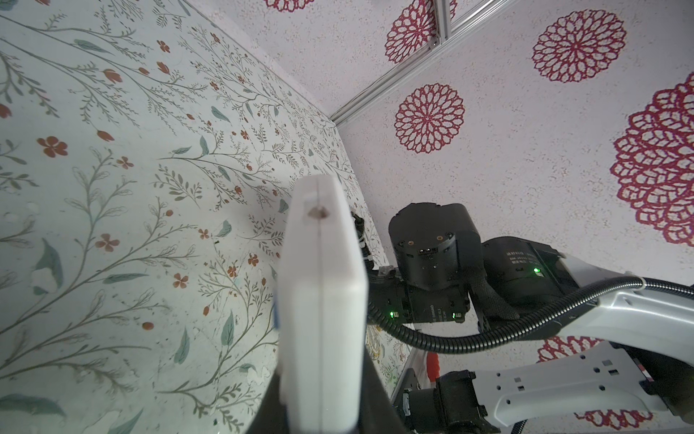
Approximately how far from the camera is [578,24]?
59.2 cm

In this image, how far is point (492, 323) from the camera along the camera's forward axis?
0.211m

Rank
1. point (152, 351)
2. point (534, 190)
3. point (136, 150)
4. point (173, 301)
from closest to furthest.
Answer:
point (152, 351) → point (173, 301) → point (136, 150) → point (534, 190)

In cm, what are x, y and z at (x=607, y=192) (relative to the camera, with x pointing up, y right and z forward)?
(4.8, 64.6, 55.8)

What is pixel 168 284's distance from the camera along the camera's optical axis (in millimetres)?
217

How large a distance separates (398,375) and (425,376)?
15.4 cm

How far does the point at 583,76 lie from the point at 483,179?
0.298 m

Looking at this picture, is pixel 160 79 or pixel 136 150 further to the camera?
pixel 160 79

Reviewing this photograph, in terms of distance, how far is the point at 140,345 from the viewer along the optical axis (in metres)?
0.184

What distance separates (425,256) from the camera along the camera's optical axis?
0.196 metres

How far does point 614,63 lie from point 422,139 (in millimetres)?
428

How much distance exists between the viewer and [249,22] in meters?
0.533

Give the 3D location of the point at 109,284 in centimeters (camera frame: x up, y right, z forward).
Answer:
(-5.0, -16.3, 18.3)

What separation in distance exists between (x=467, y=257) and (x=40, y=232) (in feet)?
1.033

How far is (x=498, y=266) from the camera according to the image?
229mm

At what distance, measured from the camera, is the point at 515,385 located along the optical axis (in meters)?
0.364

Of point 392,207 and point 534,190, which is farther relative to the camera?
point 392,207
